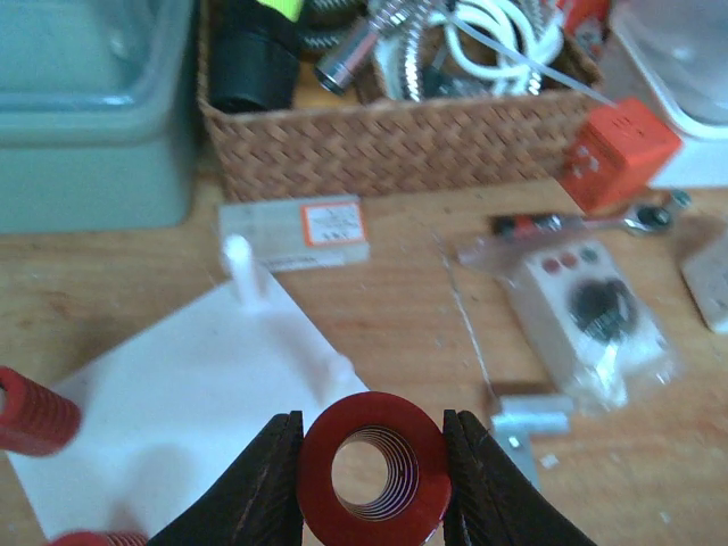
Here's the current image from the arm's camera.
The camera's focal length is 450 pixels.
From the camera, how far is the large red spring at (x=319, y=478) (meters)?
Close to 0.084 m.

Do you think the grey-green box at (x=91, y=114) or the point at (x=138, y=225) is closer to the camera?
The grey-green box at (x=91, y=114).

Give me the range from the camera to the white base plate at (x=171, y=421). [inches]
I'd estimate 9.1 in.

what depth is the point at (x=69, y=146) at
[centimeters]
Roughly 21.8 cm from the viewpoint.

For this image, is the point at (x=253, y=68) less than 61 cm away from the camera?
yes

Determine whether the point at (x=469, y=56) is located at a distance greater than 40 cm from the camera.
no

